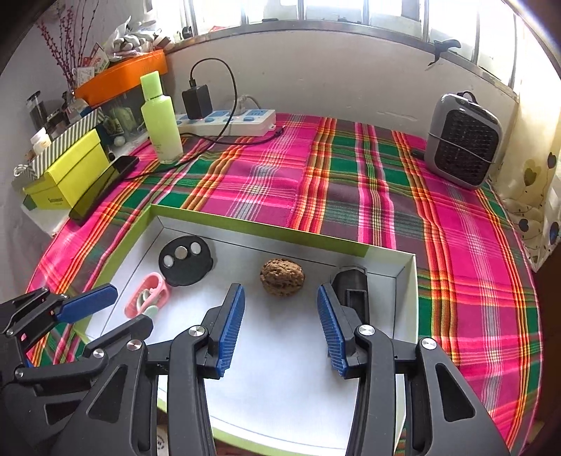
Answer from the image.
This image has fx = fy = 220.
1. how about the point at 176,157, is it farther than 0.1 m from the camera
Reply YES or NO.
YES
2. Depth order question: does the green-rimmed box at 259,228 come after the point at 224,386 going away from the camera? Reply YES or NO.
YES
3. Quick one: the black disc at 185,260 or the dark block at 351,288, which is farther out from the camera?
black disc
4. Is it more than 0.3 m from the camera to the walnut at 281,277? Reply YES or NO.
NO
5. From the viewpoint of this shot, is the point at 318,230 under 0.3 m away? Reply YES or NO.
YES
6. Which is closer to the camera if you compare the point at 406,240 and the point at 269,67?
point at 406,240
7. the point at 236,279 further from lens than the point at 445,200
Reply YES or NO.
NO
